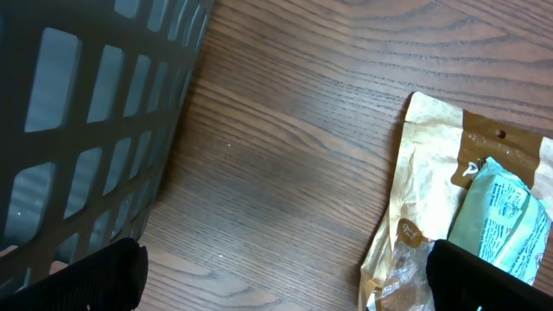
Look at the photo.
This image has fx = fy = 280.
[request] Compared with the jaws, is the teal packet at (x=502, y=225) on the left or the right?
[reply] right
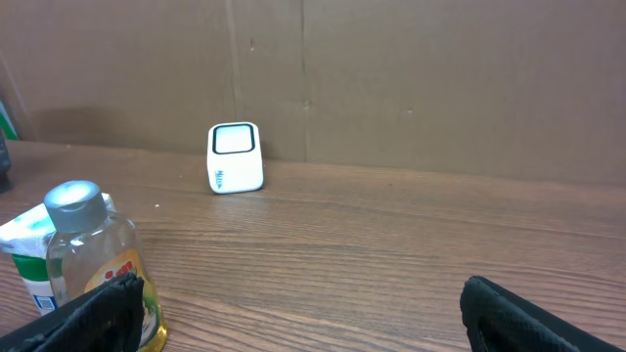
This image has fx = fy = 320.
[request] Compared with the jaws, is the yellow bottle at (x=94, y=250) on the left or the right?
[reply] left
